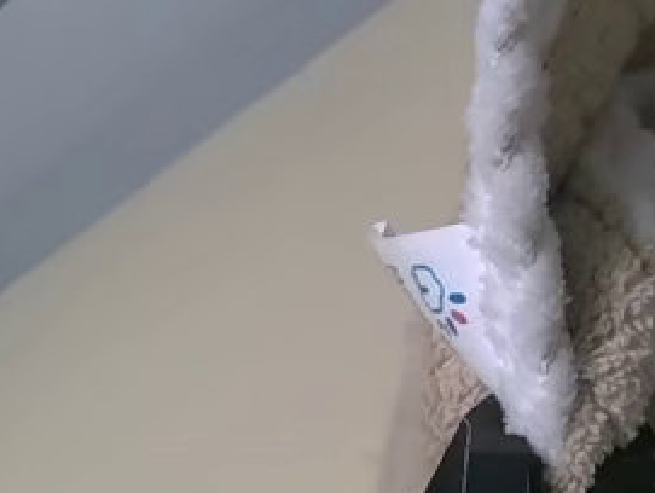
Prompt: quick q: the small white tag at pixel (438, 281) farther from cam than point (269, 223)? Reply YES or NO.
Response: NO

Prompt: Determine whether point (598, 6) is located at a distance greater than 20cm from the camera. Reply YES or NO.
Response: NO

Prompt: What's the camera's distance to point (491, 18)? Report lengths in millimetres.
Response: 100

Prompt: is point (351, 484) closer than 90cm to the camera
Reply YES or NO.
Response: YES

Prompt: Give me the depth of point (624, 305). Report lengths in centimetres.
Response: 10.4

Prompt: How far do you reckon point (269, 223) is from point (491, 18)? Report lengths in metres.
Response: 0.673

